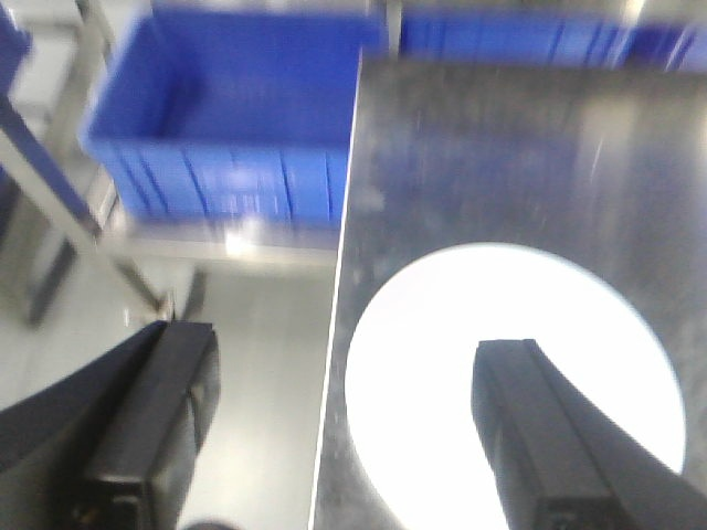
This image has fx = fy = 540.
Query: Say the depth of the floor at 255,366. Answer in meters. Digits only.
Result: 1.198
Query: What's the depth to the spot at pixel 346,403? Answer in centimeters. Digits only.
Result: 32.9
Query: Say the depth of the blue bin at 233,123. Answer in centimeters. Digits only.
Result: 102.6
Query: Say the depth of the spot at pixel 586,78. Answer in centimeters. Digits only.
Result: 47.8
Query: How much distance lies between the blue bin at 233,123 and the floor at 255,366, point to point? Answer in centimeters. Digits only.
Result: 52.4
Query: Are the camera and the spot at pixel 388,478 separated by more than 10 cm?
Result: Yes
